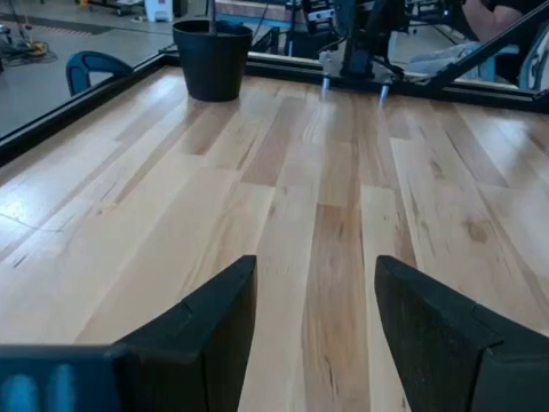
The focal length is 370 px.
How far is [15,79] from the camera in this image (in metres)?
2.909

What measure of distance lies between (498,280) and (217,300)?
0.292m

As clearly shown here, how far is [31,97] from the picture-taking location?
2.636 m

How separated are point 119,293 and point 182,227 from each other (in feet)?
0.266

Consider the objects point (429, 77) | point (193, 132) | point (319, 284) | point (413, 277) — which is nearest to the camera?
point (413, 277)

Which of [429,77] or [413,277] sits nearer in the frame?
[413,277]

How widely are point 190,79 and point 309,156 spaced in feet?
0.794

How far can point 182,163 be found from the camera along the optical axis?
16.22 inches

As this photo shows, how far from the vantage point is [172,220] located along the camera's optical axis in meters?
0.328

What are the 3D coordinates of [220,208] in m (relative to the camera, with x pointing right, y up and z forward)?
(-0.050, -0.003, 0.347)

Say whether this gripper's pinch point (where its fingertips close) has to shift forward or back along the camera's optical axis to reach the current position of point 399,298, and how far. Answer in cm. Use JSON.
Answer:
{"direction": "back", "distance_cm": 2.2}

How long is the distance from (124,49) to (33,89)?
0.899 meters

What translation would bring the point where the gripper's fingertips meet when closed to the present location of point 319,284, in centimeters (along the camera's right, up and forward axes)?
(2.0, -3.9, 16.7)

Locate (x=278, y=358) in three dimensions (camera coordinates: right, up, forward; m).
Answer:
(0.003, -0.093, 0.224)

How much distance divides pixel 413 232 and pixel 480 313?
282 millimetres

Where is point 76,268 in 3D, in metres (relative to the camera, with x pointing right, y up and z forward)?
(-0.145, -0.046, 0.274)

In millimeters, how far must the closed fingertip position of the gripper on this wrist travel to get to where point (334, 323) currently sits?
154

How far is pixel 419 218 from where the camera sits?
0.357 metres

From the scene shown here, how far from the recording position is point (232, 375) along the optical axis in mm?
78

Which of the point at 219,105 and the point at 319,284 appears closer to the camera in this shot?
the point at 319,284

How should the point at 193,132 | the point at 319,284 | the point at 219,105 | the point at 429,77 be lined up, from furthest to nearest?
the point at 429,77, the point at 219,105, the point at 193,132, the point at 319,284

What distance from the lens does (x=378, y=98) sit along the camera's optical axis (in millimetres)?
646

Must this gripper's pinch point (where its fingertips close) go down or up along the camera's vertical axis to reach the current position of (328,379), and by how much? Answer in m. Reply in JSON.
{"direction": "down", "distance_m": 0.082}

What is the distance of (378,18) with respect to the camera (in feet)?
1.597

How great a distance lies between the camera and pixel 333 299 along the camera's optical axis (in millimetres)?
265

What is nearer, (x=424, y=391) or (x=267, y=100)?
(x=424, y=391)

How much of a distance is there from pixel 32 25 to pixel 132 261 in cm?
472.5
